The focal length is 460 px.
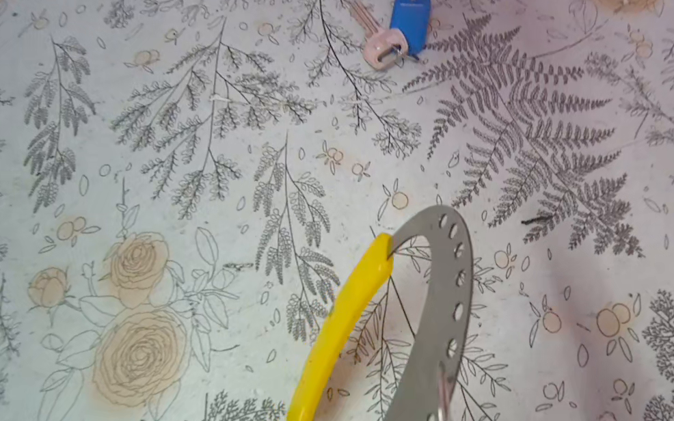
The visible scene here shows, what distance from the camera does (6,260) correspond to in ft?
0.85

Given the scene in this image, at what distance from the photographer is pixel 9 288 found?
0.823 ft

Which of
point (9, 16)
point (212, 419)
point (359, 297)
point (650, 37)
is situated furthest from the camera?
point (9, 16)

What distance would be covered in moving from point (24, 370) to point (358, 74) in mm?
196

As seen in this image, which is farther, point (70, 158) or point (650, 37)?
point (70, 158)

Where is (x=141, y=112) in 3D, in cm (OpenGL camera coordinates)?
(-9.9, 4.9, -28.2)

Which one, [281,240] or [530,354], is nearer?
[530,354]

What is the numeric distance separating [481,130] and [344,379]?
0.429 ft

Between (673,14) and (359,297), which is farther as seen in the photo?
(673,14)

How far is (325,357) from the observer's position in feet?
0.59

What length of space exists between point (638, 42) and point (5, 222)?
0.34 meters

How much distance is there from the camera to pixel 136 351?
223 millimetres

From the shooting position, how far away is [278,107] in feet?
0.86

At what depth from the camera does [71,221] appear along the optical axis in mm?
260

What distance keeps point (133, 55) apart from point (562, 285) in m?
0.27

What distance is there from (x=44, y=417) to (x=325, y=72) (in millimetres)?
192

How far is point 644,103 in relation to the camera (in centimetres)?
21.3

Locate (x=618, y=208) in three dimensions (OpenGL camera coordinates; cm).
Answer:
(13.3, 0.1, -19.4)

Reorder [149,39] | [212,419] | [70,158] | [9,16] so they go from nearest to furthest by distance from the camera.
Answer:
[212,419], [70,158], [149,39], [9,16]

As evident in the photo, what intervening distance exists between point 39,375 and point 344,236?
0.447 ft

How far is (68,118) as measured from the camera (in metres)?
0.29

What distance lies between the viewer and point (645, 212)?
18.9cm

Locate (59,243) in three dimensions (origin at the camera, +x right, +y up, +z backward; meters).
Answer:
(-0.124, -0.015, -0.256)
